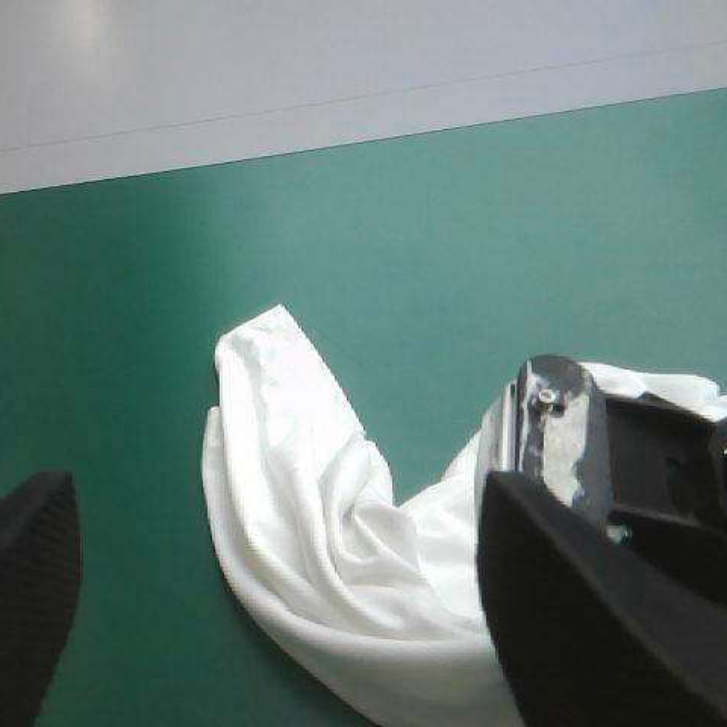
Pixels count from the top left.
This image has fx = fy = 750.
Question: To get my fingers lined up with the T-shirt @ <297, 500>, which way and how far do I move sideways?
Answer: 0.5in right

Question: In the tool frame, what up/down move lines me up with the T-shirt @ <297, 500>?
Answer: 6.5in down

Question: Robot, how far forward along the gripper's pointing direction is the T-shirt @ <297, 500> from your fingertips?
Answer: ~9.9in

